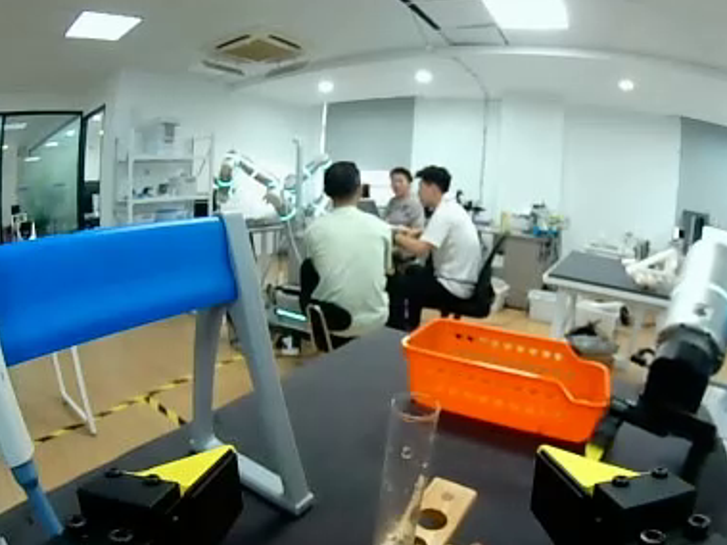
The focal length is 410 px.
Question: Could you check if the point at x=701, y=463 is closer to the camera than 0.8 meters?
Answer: yes

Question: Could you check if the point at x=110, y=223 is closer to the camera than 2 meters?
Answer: no

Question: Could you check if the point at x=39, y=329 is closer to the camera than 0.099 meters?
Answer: no

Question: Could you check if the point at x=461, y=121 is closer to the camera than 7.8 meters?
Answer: yes

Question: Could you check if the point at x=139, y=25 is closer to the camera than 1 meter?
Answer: no

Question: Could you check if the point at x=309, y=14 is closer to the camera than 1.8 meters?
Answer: no

